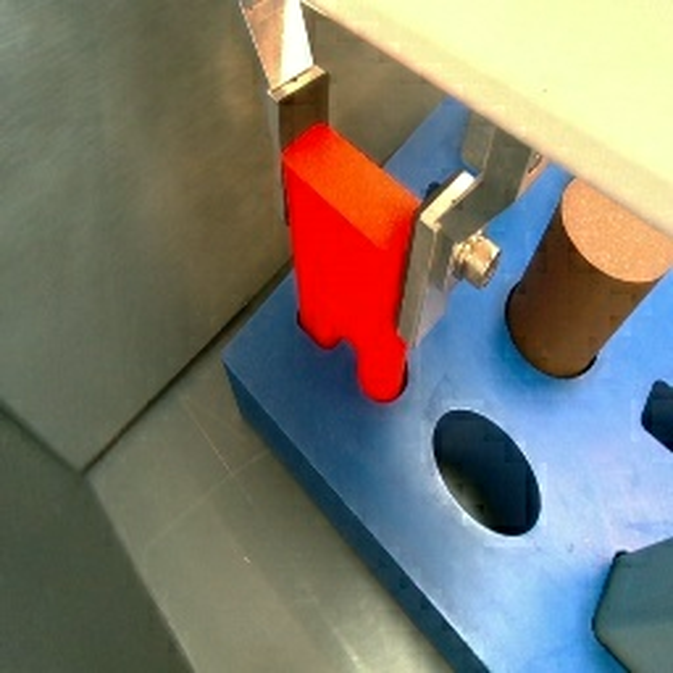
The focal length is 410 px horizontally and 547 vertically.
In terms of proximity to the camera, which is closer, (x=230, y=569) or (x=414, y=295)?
(x=414, y=295)

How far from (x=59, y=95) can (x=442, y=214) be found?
18.5cm

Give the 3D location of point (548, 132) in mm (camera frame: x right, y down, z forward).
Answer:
(34, -24, 62)

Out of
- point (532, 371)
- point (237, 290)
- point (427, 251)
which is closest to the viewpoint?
point (427, 251)

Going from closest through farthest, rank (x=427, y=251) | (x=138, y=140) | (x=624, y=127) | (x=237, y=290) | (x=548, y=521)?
(x=624, y=127), (x=427, y=251), (x=548, y=521), (x=138, y=140), (x=237, y=290)

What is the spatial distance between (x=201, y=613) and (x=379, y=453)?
10.2cm

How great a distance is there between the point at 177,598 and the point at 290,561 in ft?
0.175

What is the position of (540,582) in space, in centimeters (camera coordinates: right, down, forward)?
(7.5, 6.4, 14.4)

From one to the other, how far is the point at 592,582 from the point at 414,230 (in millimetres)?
115

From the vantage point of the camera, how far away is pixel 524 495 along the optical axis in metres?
0.169

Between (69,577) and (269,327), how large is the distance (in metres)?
0.108

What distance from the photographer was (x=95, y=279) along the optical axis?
202 mm

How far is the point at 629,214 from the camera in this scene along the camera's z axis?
14.7 centimetres

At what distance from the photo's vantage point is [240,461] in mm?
216

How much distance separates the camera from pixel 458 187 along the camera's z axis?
10.7 centimetres

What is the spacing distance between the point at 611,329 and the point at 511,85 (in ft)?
0.411

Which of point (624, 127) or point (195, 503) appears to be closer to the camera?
point (624, 127)

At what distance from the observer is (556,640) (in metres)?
0.136

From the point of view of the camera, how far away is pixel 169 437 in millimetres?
220

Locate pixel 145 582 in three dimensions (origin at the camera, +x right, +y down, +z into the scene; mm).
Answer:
(-86, 86, 192)

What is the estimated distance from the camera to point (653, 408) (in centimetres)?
18.2

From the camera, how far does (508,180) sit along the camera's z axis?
9.3cm

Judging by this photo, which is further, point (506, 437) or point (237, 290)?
point (237, 290)
